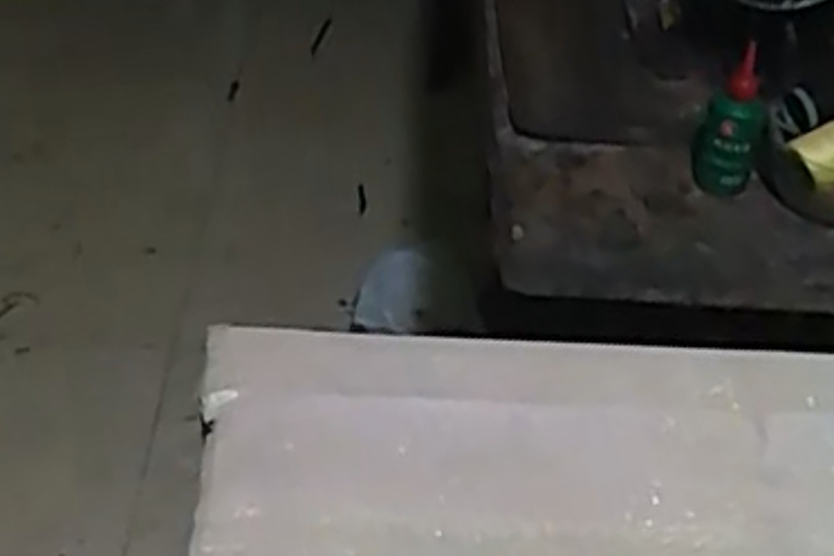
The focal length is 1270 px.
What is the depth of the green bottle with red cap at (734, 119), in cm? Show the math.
Edge pixels: (755, 41), (711, 195)
Physical span ≈ 11.8 cm
Span in pixels = √((755 − 711)² + (195 − 41)²) = 160 px
Depth = focal length × physical span ÷ span in pixels = 1270 × 11.8 ÷ 160 = 93.7 cm
